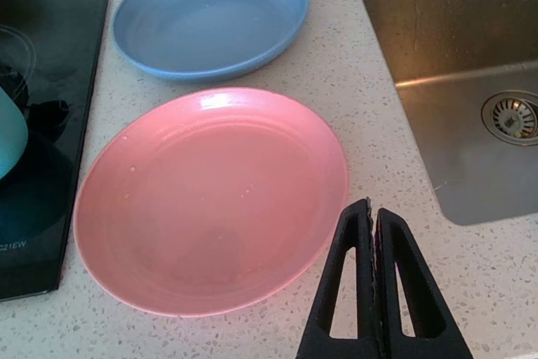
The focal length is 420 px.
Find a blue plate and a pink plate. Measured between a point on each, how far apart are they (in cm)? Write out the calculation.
Blue plate: pixel (193, 40), depth ≈ 41.8 cm
Pink plate: pixel (214, 195), depth ≈ 31.4 cm
Offset in the image plane ≈ 17.4 cm
Depth offset = 41.8 − 31.4 = 10.4 cm
Straight-line distance = √(offset in the image plane² + depth offset²) = √(17.4² + 10.4²) = 20.3 cm
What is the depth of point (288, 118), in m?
0.328
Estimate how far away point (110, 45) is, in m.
0.407
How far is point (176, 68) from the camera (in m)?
0.385
